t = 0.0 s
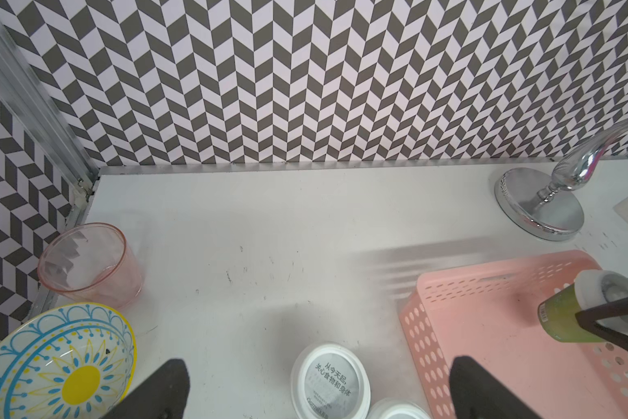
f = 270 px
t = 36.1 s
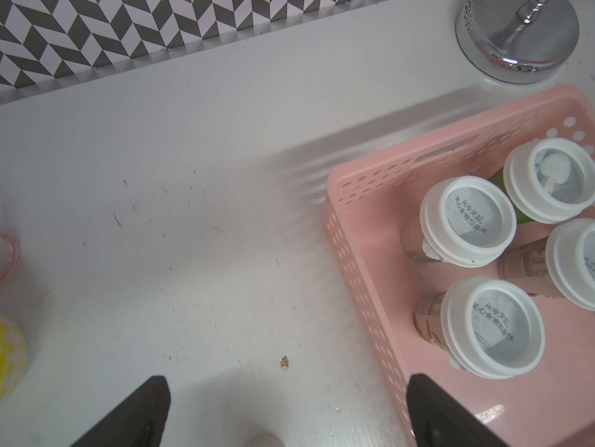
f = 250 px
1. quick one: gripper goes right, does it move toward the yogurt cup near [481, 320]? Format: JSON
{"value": true}
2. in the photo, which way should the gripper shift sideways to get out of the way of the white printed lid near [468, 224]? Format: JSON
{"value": "left"}
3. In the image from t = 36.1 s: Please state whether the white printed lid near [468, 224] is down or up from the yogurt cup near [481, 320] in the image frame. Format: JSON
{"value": "up"}
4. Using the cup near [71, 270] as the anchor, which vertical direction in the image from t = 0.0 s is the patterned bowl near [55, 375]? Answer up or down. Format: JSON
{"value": "down"}
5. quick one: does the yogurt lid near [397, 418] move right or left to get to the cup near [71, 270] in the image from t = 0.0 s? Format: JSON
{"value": "left"}
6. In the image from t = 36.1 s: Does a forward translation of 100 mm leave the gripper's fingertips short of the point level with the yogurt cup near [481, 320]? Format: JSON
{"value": false}
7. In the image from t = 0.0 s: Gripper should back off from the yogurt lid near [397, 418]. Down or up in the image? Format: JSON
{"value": "up"}
